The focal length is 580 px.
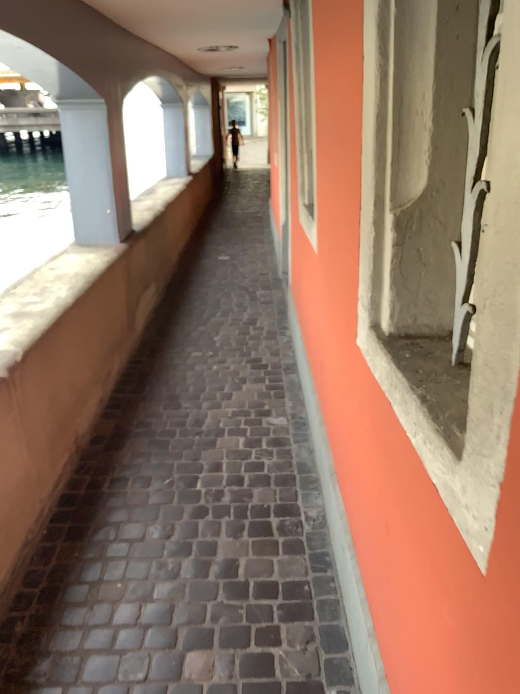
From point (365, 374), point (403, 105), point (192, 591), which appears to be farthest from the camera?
point (192, 591)

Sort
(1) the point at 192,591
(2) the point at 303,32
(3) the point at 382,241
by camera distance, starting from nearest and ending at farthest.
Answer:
1. (3) the point at 382,241
2. (1) the point at 192,591
3. (2) the point at 303,32

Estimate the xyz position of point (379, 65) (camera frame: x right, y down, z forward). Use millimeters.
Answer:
(249, -567, 1208)

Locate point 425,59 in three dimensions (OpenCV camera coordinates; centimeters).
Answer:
(33, -55, 114)

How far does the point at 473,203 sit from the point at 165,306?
12.1 ft

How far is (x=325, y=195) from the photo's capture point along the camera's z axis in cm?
167

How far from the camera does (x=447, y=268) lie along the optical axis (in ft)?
4.24

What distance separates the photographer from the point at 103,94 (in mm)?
3443

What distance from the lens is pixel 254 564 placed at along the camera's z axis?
2.01 metres

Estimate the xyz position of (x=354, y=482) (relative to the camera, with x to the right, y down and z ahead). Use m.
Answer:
(0.28, 0.41, 1.68)

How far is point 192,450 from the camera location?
268cm

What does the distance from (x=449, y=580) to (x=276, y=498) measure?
1529mm

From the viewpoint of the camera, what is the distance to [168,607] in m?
1.85

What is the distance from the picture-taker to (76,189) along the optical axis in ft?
12.3

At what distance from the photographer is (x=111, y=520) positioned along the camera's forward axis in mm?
2244

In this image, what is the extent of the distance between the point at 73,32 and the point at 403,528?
9.23 ft

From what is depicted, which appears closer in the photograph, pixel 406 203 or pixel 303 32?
pixel 406 203

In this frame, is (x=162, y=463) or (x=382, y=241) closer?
(x=382, y=241)

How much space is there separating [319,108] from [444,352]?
0.94 m

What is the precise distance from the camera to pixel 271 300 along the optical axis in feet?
15.2

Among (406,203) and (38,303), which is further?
(38,303)

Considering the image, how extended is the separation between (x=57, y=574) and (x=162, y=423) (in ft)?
3.32

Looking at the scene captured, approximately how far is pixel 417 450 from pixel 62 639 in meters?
1.34
